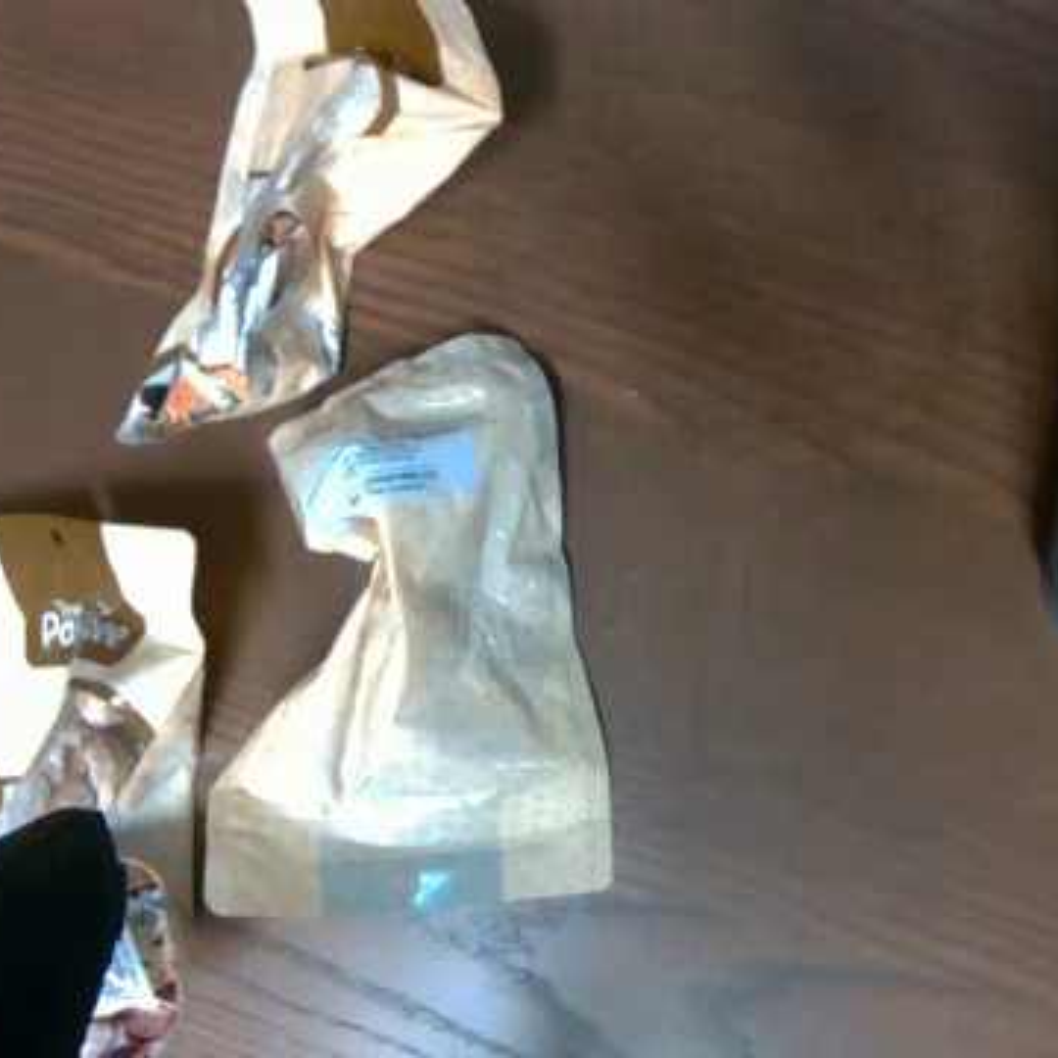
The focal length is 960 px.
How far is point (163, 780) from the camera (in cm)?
38.0
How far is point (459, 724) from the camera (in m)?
0.355
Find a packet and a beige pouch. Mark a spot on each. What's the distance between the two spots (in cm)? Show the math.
Packet: pixel (407, 794), depth ≈ 36.0 cm
Beige pouch: pixel (69, 636), depth ≈ 39.1 cm
Gap in the image plane ≈ 15.5 cm
Depth gap = 39.1 - 36.0 = 3.1 cm
Straight-line distance = √(gap in the image plane² + depth gap²) = √(15.5² + 3.1²) = 15.8 cm
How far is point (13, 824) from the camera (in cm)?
37.1
